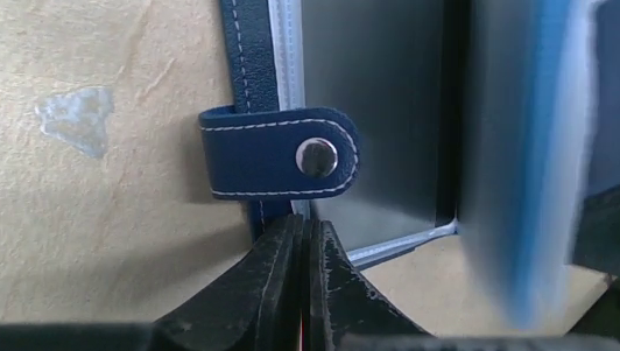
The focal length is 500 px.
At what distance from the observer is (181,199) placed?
13.9 centimetres

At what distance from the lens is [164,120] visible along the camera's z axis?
13.1 centimetres

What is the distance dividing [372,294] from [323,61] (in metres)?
0.073

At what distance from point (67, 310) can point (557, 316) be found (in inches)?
8.49

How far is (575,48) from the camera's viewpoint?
0.098m

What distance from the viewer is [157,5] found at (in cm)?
12.1

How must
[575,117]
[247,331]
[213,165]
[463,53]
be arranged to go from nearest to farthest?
[247,331]
[575,117]
[213,165]
[463,53]

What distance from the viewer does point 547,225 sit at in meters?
0.112

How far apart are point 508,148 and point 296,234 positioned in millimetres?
57

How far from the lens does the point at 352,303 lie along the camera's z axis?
0.085 metres

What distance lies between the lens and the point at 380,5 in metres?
0.141

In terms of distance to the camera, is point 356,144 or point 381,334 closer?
point 381,334

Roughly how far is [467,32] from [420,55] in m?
0.017

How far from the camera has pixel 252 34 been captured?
0.425ft

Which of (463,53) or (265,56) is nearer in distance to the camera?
(265,56)

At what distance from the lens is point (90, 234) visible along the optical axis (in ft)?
0.430

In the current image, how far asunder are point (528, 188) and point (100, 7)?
0.107m

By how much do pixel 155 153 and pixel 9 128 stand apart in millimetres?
33

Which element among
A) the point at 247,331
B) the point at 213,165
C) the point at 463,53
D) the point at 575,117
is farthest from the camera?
the point at 463,53

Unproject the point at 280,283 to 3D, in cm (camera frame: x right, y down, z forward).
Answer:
(-0.5, 2.0, 9.7)

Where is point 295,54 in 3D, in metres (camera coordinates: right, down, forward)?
(-0.004, -0.033, 0.135)

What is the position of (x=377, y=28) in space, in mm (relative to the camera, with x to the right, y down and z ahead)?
(19, -42, 142)
